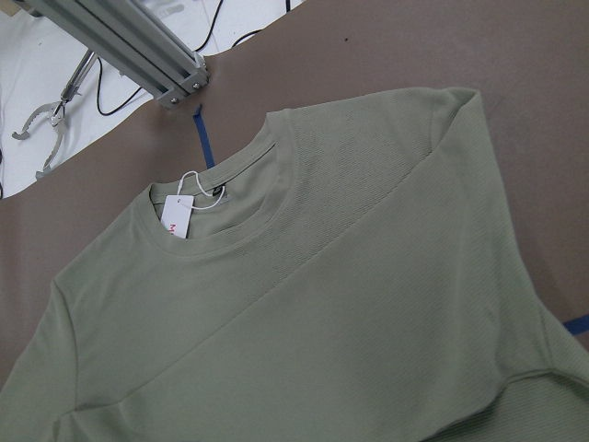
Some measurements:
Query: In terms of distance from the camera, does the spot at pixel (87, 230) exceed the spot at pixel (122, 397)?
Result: Yes.
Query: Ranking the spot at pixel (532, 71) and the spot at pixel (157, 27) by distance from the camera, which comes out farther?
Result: I'd go with the spot at pixel (157, 27).
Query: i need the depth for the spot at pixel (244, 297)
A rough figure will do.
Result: It's about 404 mm away.
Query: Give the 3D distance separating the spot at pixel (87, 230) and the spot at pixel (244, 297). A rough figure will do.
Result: Roughly 245 mm in a straight line.
